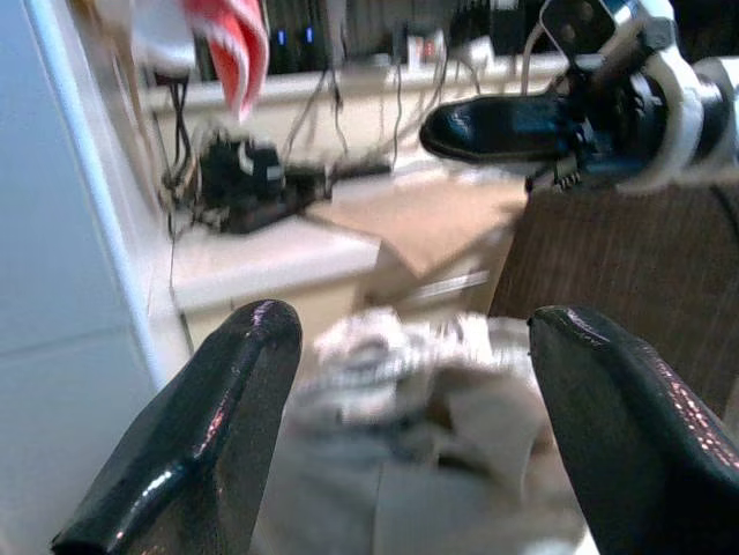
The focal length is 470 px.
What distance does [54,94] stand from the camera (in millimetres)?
276

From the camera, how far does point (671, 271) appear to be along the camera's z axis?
1.684 ft

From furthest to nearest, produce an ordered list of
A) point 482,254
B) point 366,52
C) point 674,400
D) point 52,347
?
point 366,52 > point 482,254 > point 52,347 > point 674,400

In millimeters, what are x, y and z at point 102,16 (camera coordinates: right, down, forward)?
(-237, -230, 407)

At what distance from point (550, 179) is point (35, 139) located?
299 millimetres

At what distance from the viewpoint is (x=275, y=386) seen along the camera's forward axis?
3.32 inches

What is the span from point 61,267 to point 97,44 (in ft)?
0.849

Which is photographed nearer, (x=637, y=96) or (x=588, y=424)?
(x=588, y=424)

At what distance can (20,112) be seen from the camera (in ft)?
0.892

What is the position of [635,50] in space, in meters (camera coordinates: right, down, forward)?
(0.118, -0.103, 0.208)

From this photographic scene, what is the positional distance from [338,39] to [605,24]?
83.5 centimetres

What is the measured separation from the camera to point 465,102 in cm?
21.9

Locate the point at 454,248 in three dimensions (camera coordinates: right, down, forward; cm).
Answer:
(12.1, -4.7, 69.9)

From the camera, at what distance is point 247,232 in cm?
74.9

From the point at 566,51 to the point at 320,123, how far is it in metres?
0.798

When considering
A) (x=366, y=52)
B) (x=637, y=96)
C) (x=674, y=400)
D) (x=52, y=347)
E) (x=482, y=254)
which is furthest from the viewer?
(x=366, y=52)

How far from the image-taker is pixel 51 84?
0.274 metres

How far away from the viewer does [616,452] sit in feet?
0.227

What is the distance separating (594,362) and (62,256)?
335 mm

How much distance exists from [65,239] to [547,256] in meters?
0.577

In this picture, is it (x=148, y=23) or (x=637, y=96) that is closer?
(x=637, y=96)

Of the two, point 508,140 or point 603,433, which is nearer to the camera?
point 603,433

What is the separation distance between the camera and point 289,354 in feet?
0.312
